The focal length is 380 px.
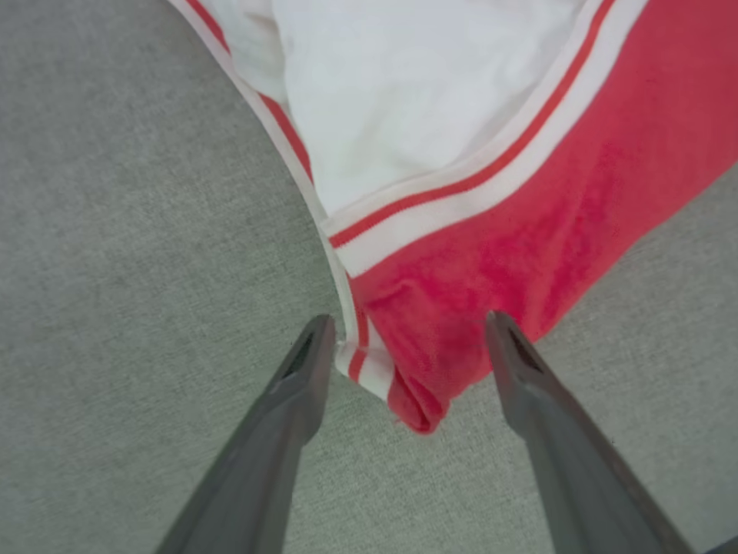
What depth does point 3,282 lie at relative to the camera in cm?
15.6

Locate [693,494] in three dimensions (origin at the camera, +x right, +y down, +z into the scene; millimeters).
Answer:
(138, 94, 144)

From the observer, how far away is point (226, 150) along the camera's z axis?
0.139 meters

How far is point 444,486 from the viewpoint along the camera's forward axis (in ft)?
0.483

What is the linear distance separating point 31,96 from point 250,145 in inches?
3.58

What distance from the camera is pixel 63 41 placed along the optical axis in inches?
5.78

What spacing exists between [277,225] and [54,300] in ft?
0.301

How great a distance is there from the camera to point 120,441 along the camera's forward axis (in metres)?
0.154

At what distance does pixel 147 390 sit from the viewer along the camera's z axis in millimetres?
150

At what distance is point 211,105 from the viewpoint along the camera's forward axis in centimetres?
13.9

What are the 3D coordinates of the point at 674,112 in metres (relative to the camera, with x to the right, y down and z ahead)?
(0.109, -0.059, 0.119)

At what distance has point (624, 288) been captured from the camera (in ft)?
0.435

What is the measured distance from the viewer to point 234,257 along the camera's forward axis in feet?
0.464

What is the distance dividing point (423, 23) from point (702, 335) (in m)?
0.157

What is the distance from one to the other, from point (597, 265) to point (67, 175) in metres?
0.200

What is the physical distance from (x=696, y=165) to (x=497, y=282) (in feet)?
0.272

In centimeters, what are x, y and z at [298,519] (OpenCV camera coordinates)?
(-2.8, 9.5, 15.3)

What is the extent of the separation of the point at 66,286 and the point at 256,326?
0.246 ft
